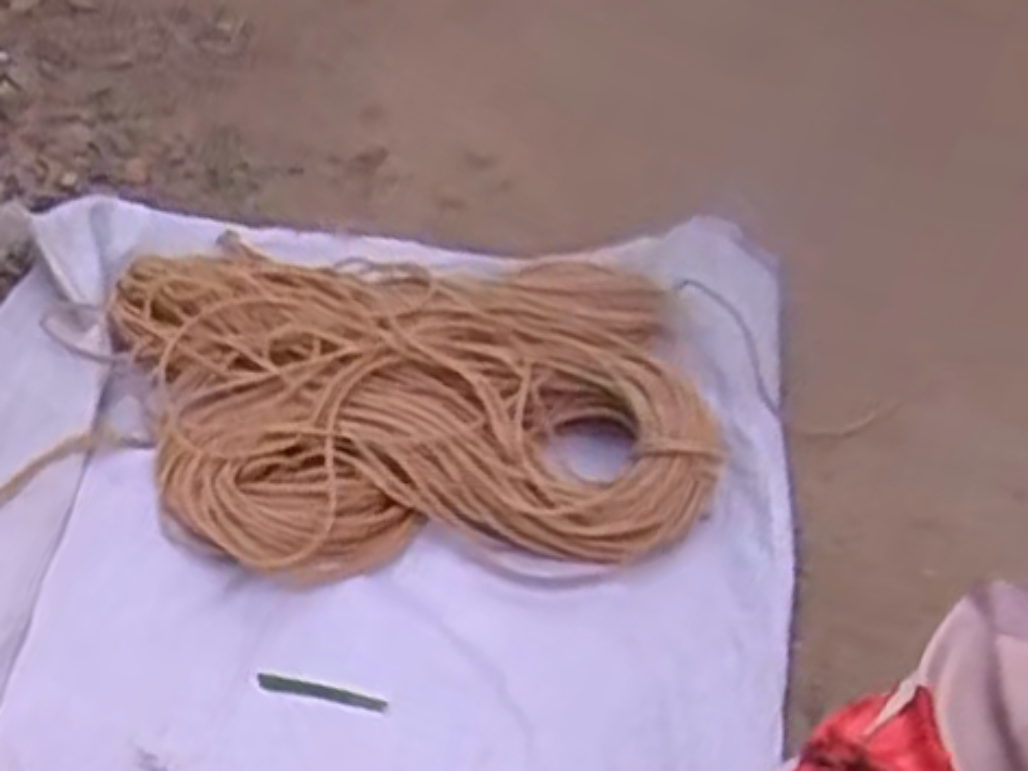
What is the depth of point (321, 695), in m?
1.06
